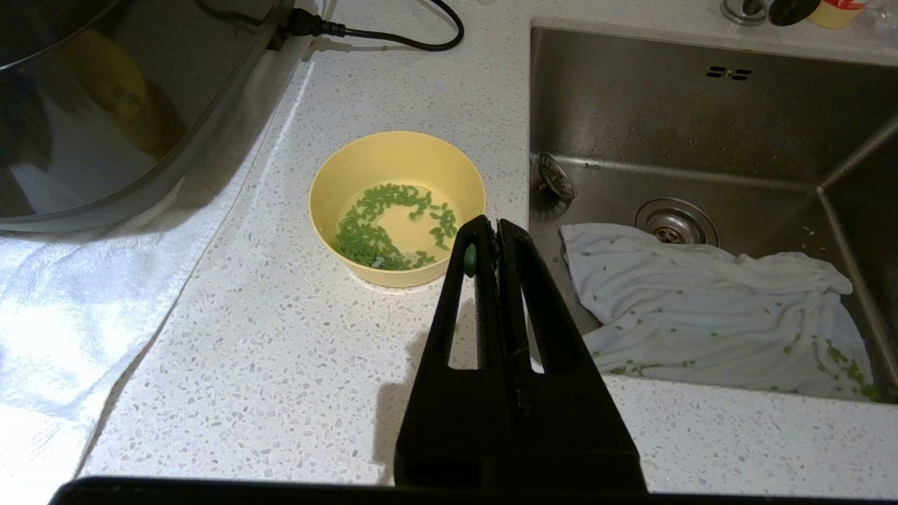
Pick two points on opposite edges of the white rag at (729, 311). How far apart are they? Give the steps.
Real size ≈ 33.1 cm
Edge pixels: (574, 295), (856, 325)
Size in pixels = sqrt((856 - 574)^2 + (325 - 295)^2) = 284 px
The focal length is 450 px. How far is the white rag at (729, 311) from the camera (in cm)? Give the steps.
Depth = focal length * real size / size in pixels = 450 * 33.1 / 284 = 52.4 cm
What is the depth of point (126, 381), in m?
0.268
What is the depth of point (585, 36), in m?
0.474
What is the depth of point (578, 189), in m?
0.596
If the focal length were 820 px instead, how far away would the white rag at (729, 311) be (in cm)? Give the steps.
Depth = focal length * real size / size in pixels = 820 * 33.1 / 284 = 95.6 cm
